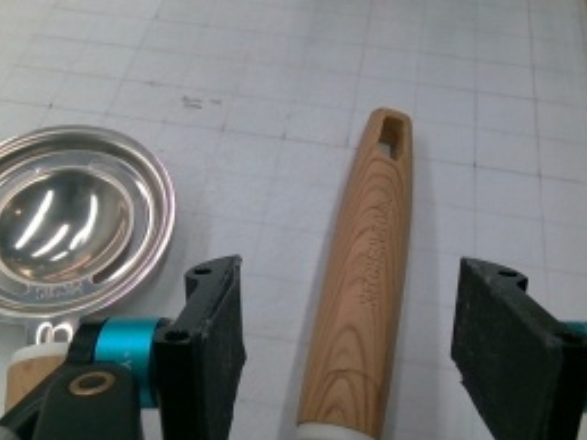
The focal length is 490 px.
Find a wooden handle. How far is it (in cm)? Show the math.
Location: (361, 280)
Endpoints: (325, 274), (401, 286)
Size in pixels = sqrt((401 - 325)**2 + (286 - 274)**2) = 77 px
Physical size ~ 2.1 cm
Depth = focal length * physical size / size in pixels = 490 * 2.1 / 77 = 13.4 cm
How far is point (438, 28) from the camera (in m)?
0.219
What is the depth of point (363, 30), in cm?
21.7
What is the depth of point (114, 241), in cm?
15.3
